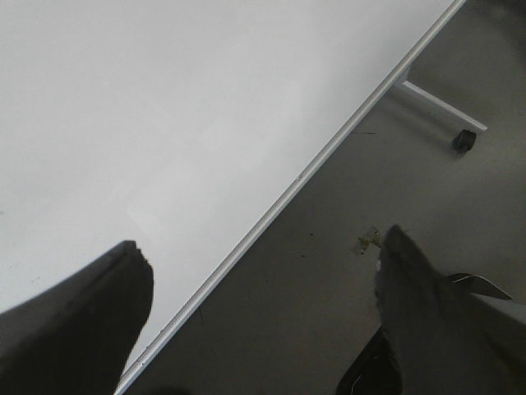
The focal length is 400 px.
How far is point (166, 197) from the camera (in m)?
0.41
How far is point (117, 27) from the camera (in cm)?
33.0
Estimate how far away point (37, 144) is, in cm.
32.1
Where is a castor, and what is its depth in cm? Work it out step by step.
Pixel: (466, 140)
Endpoints: (457, 151), (471, 130)
Size in the image = √((471 − 457)² + (151 − 130)²) = 25 px
Physical size ≈ 7.3 cm
Depth = focal length × physical size ÷ size in the image = 400 × 7.3 ÷ 25 = 116.8 cm
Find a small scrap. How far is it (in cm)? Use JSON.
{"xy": [367, 240], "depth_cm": 115.8}
